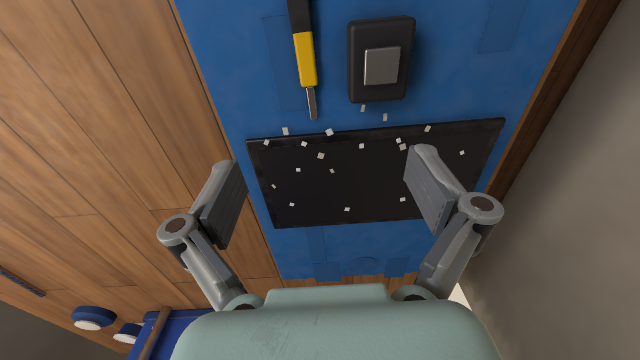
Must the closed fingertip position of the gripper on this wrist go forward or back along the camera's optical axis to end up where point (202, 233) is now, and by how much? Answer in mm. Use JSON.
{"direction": "back", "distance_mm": 43}

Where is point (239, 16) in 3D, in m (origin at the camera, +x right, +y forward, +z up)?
(-0.113, 0.322, 0.230)

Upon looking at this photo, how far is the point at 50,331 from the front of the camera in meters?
1.449

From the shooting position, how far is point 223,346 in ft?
0.157

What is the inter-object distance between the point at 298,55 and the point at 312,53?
21 millimetres

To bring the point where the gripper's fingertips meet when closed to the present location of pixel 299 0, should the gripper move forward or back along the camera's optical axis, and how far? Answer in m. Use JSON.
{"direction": "forward", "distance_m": 0.165}

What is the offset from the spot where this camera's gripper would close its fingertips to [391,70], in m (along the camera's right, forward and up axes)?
(0.101, 0.192, 0.151)

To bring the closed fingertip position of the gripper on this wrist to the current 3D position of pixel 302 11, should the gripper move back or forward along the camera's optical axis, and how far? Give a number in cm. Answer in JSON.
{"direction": "forward", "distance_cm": 17.2}

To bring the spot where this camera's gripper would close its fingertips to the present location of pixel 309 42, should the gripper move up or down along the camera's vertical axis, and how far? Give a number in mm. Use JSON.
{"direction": "up", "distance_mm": 193}

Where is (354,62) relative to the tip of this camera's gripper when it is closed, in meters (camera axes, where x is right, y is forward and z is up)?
(0.048, 0.192, 0.162)

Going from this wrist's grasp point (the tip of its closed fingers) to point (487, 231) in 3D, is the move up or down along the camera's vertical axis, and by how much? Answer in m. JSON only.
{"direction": "down", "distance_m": 0.027}

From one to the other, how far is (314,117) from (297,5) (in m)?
0.162

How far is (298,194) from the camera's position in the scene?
521 millimetres

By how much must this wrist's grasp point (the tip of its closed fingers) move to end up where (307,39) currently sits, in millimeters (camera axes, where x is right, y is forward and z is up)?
(-20, 194, 196)

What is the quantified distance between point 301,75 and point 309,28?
6.4 centimetres

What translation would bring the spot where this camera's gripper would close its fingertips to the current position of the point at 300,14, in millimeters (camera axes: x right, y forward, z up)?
(-29, 174, 218)

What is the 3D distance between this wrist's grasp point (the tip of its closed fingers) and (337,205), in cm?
41.7

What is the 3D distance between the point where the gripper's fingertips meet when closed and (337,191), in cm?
38.4

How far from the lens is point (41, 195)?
542 millimetres

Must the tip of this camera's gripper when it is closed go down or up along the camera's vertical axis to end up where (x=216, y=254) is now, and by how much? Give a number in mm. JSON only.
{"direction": "down", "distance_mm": 34}
